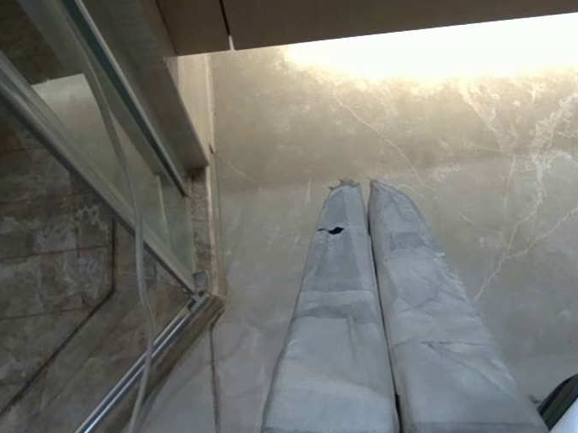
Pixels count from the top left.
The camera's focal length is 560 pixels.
Prompt: Is the floor seen at <506, 196> at a shallower depth than the point at <337, 27>? True or false?
Response: False

Prompt: Tell me the distance from the viewpoint to the point at <19, 188>. Use cm. Roughly is fine.
Response: Roughly 74cm

Prompt: How far is the point at <141, 402> from where the picture was taken, in cm? Roughly is fine.
Response: Roughly 62cm

Prompt: How far away does the point at <190, 379> sit from the point where this was shot, in cm? Roughly is fine.
Response: Roughly 66cm

Prompt: Range to the point at <577, 367>, in cm? Roughly is fine.
Response: Roughly 65cm

